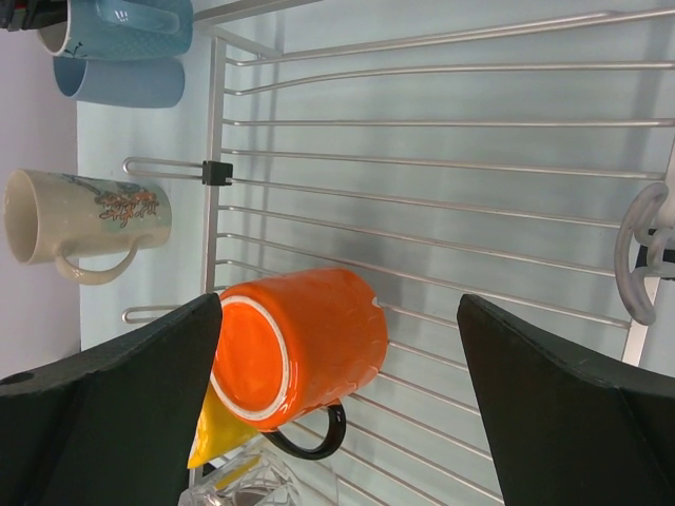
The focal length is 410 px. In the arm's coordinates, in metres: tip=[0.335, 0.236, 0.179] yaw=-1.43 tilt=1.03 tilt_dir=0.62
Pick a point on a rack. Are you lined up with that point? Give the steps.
Rack: pixel (446, 224)
Where the gripper would land if lowered vertically: (484, 275)
Gap right in the picture ≈ -0.025 m
Gap up in the picture ≈ 0.036 m
Picture right, in the arm's axes = (cos(yaw), sin(yaw)) = (cos(-1.43), sin(-1.43)) = (0.140, -0.990)
Picture up, in the arm's axes = (-sin(yaw), cos(yaw)) = (0.990, 0.140)
Move = gap right · picture right + gap up · picture up = -0.025 · (0.140, -0.990) + 0.036 · (0.990, 0.140) = (0.032, 0.030) m
Goal = tip + move = (0.335, 0.236) + (0.032, 0.030) = (0.367, 0.266) m
Length of the move = √(0.032² + 0.030²) = 0.044 m
Lined up (within 0.02 m)? 0.044 ≥ 0.02, so no
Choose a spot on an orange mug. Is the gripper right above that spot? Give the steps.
Orange mug: pixel (303, 342)
Where the gripper would land if lowered vertically: (484, 275)
Gap right in the picture ≈ -0.053 m
Gap up in the picture ≈ -0.029 m
Picture right, in the arm's axes = (cos(yaw), sin(yaw)) = (cos(-1.43), sin(-1.43)) = (0.140, -0.990)
Picture up, in the arm's axes = (-sin(yaw), cos(yaw)) = (0.990, 0.140)
Move = gap right · picture right + gap up · picture up = -0.053 · (0.140, -0.990) + (-0.029) · (0.990, 0.140) = (-0.036, 0.048) m
Goal = tip + move = (0.335, 0.236) + (-0.036, 0.048) = (0.299, 0.284) m
Length of the move = √((-0.036)² + 0.048²) = 0.060 m
Lined up (within 0.02 m)? 0.060 ≥ 0.02, so no
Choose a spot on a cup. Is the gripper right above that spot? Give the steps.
Cup: pixel (149, 83)
Where the gripper would land if lowered vertically: (484, 275)
Gap right in the picture ≈ -0.315 m
Gap up in the picture ≈ 0.185 m
Picture right, in the arm's axes = (cos(yaw), sin(yaw)) = (cos(-1.43), sin(-1.43)) = (0.140, -0.990)
Picture up, in the arm's axes = (-sin(yaw), cos(yaw)) = (0.990, 0.140)
Move = gap right · picture right + gap up · picture up = -0.315 · (0.140, -0.990) + 0.185 · (0.990, 0.140) = (0.139, 0.338) m
Goal = tip + move = (0.335, 0.236) + (0.139, 0.338) = (0.474, 0.574) m
Length of the move = √(0.139² + 0.338²) = 0.365 m
Lined up (within 0.02 m)? 0.365 ≥ 0.02, so no
